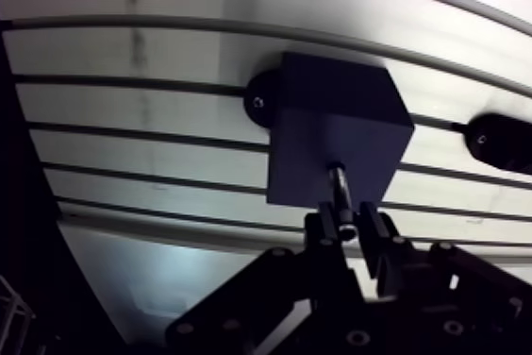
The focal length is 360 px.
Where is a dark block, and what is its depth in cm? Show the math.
Pixel: (342, 124)
Opposite edges: (272, 126), (404, 148)
Size in pixels = sqrt((404 - 272)^2 + (148 - 126)^2) = 134 px
Real size: about 7.6 cm
Depth = focal length * real size / size in pixels = 360 * 7.6 / 134 = 20.4 cm
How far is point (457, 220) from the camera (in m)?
0.354
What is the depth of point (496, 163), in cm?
26.3
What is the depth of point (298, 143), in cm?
19.8
